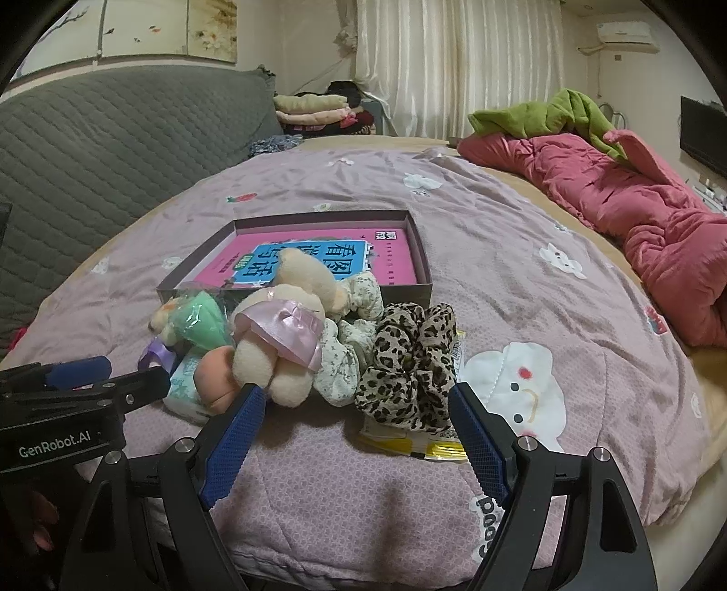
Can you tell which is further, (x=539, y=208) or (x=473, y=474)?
(x=539, y=208)

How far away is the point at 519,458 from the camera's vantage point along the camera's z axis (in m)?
0.07

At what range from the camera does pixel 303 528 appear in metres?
0.12

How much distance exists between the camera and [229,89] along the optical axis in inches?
38.27

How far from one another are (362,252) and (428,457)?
271mm

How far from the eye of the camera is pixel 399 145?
1.21 metres

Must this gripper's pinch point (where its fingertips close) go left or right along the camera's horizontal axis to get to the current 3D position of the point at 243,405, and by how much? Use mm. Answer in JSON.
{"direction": "left", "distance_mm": 44}

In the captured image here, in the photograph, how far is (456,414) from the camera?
0.337 feet

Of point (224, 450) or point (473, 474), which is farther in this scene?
point (473, 474)

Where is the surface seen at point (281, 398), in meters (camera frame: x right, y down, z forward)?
(-0.042, 0.047, 0.144)

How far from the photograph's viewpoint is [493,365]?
21.3 cm

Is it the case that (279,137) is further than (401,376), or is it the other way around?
(279,137)

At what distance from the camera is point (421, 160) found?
0.82 m

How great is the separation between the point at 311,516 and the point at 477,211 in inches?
21.05

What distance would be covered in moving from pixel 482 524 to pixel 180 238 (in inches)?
22.97

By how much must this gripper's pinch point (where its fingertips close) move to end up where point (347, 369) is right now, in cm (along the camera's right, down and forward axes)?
(-0.8, -0.1, 4.2)

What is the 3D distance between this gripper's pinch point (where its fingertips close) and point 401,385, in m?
0.04

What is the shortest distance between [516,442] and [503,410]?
12.7 centimetres

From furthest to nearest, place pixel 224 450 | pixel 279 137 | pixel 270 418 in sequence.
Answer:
1. pixel 279 137
2. pixel 270 418
3. pixel 224 450

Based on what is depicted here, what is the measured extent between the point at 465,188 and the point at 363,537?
678 millimetres

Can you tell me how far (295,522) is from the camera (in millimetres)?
126

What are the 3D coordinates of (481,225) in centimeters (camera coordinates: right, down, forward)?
(20.9, -14.7, 43.0)

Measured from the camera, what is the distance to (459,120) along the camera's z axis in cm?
217.3

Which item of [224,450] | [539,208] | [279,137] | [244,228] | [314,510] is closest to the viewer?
[224,450]

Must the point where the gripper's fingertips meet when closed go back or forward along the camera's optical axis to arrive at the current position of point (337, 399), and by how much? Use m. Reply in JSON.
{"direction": "forward", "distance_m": 0.039}

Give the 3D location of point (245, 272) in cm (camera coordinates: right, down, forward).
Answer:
(-14.8, -5.2, 34.3)

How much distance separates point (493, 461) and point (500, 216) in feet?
1.70
